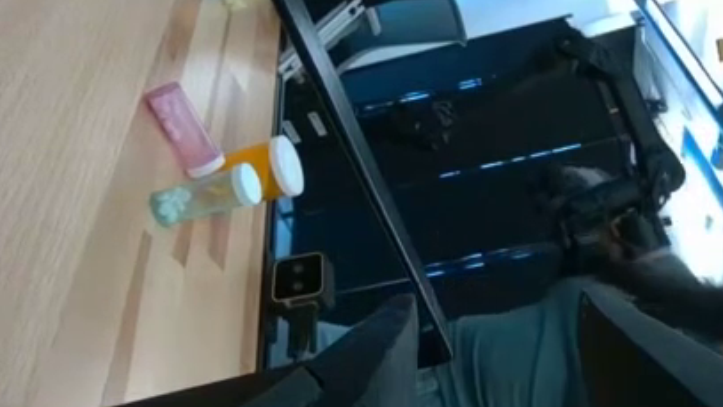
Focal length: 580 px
(1) At what distance from the camera does the surface at (x=288, y=310) appear?
Solution: Roughly 0.481 m from the viewpoint.
(2) how about the surface at (x=437, y=192), is it farther than 1 m from the camera
Solution: yep
(3) hey which is further back, the surface at (x=0, y=349) or the surface at (x=77, y=217)
Solution: Farther: the surface at (x=77, y=217)
